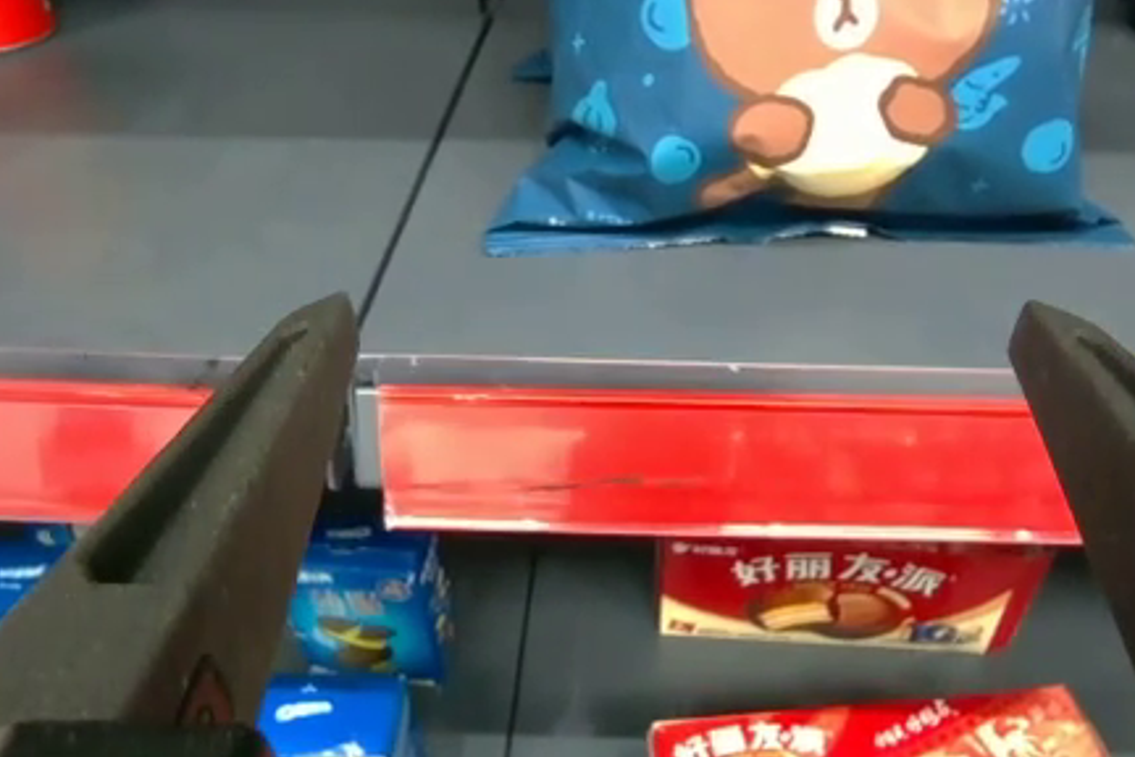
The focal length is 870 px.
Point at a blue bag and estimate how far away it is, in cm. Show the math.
Location: (823, 32)
Edges: (551, 67), (1084, 55)
Apparent size = sqrt((1084 - 551)**2 + (67 - 55)**2) = 533 px
Physical size ~ 17.2 cm
Distance = focal length * physical size / apparent size = 870 * 17.2 / 533 = 28.1 cm
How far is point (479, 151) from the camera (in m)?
0.340
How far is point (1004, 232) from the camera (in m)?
0.300
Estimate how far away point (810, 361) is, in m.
0.246
